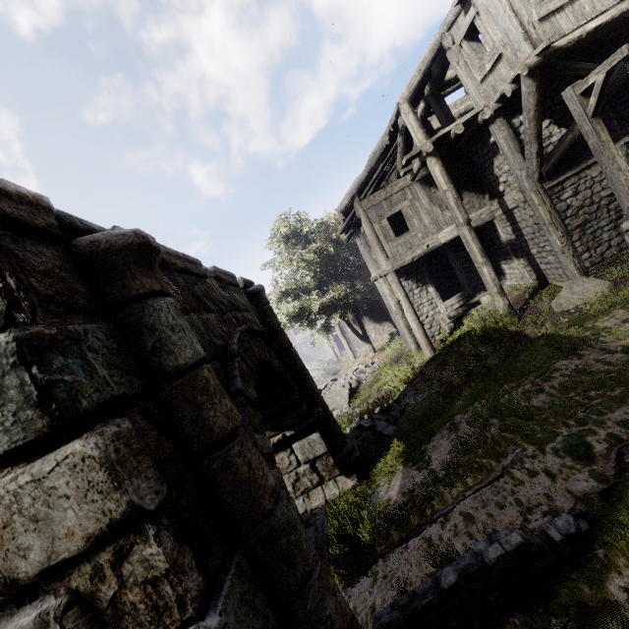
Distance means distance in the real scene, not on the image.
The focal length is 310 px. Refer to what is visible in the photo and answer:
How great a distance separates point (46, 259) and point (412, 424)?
29.8 ft

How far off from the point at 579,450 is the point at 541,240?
8663 mm

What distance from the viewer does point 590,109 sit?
736 centimetres

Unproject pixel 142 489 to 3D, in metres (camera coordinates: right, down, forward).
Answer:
(-0.94, 0.96, 1.73)

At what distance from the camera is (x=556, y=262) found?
10.4 meters

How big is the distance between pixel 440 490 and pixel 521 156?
395 inches

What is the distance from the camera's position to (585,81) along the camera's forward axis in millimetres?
7145

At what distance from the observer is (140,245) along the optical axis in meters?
2.47

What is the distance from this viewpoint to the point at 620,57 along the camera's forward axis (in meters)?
6.33

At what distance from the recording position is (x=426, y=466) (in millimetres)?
6129

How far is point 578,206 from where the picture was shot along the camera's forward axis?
9.70 metres

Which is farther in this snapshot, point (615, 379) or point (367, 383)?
point (367, 383)

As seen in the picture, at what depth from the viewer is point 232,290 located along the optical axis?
643cm

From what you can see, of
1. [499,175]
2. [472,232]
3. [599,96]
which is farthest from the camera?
[499,175]

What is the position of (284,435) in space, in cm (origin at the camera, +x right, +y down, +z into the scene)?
(-68, 275, 714)

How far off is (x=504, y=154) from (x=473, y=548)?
1110 cm

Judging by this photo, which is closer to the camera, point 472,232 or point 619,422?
point 619,422

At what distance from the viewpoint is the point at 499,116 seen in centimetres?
983

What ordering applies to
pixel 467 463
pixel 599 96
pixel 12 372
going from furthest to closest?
1. pixel 599 96
2. pixel 467 463
3. pixel 12 372

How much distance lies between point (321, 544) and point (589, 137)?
1039 centimetres

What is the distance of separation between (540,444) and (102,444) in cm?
564

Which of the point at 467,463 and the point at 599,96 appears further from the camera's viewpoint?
the point at 599,96

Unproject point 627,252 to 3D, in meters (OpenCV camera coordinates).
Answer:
(9.46, -1.89, 9.50)
